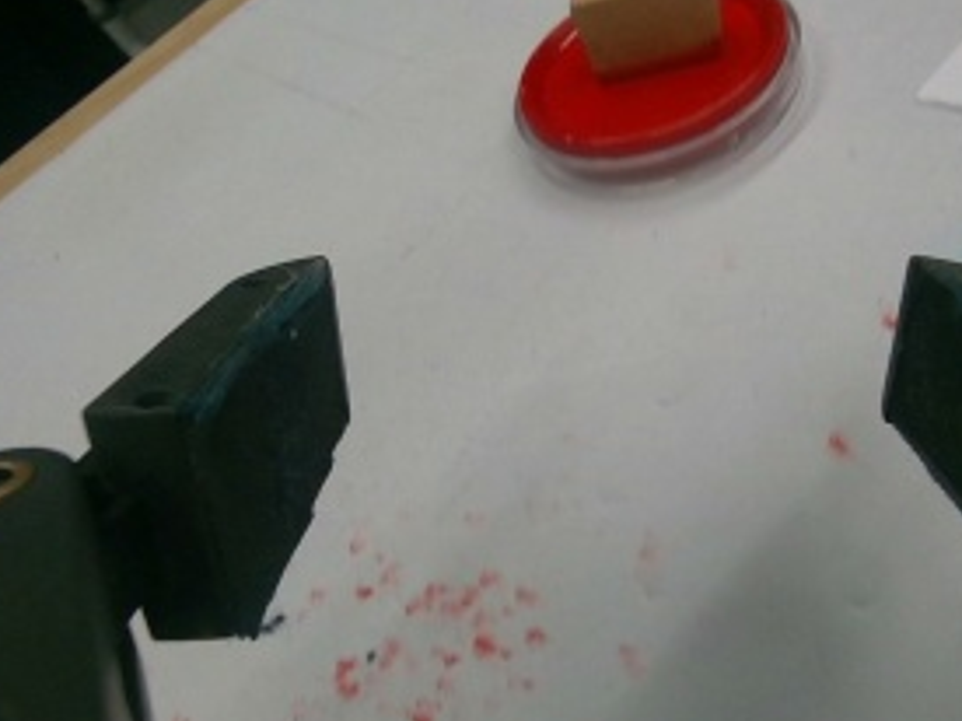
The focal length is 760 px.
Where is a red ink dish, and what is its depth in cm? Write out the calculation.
Position in the image: (634, 127)
Opposite edges: (519, 128), (800, 41)
Span in pixels = √((800 − 519)² + (128 − 41)²) = 294 px
Actual span ≈ 7.7 cm
Depth = focal length × actual span ÷ span in pixels = 760 × 7.7 ÷ 294 = 19.9 cm
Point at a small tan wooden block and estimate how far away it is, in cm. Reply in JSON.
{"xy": [645, 8], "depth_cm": 18.9}
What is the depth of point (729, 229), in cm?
18.2
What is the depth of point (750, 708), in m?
0.123
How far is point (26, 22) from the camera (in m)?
1.355
